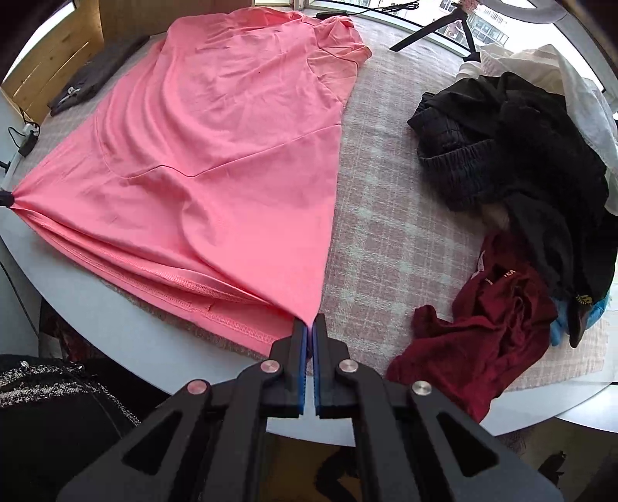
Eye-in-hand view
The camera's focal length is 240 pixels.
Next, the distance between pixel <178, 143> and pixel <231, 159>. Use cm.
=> Just about 6.9 cm.
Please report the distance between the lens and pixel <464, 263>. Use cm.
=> The depth is 19.2 cm.
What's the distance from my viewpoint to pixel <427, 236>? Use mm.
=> The depth is 194 mm.
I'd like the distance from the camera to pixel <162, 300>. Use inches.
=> 6.2 in, roughly.
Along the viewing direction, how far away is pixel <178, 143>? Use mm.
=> Its depth is about 192 mm.
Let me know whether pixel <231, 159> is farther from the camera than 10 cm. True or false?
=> true
